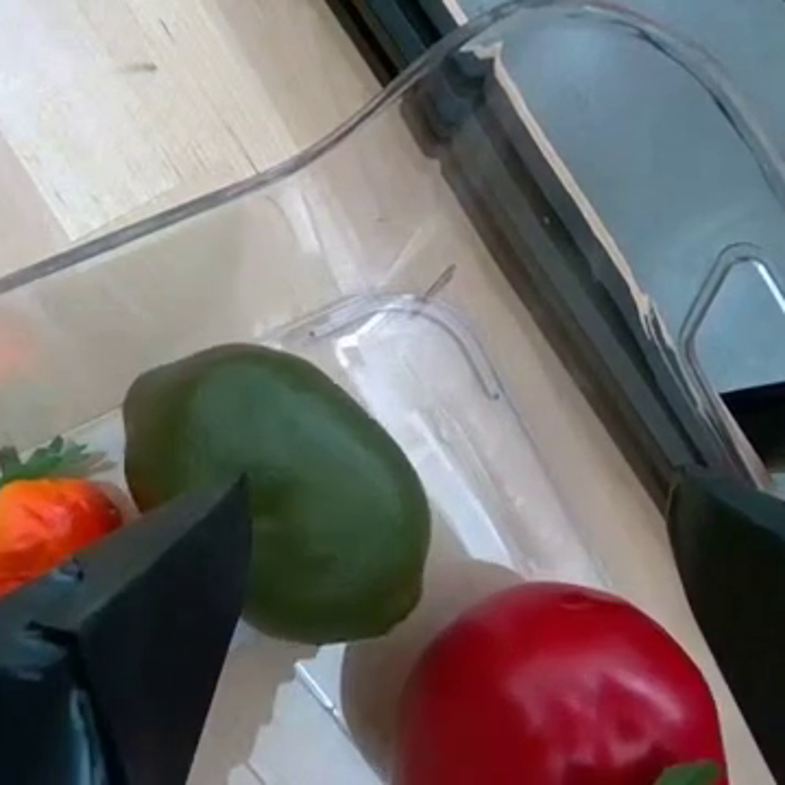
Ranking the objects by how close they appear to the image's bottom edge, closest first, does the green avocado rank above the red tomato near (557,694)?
no
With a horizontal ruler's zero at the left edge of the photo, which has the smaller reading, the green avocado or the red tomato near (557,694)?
the green avocado
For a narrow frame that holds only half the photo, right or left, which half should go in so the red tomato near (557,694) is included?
right
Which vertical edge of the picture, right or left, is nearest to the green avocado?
left
